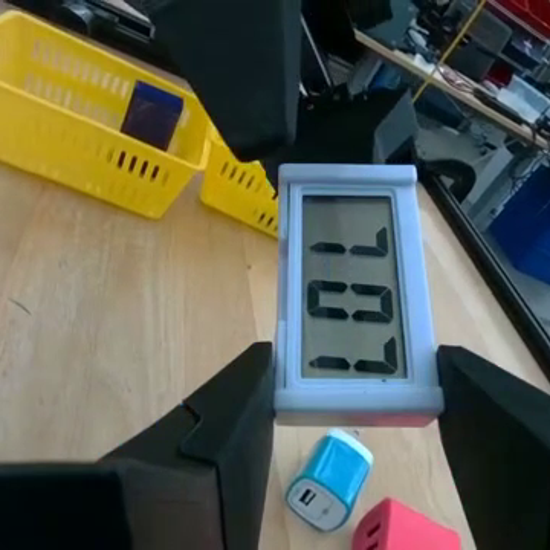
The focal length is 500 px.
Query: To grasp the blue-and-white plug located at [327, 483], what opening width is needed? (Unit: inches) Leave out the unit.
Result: 1.1
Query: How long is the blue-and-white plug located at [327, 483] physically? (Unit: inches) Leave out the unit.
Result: 1.7
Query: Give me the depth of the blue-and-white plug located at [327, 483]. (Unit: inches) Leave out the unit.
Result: 8.6
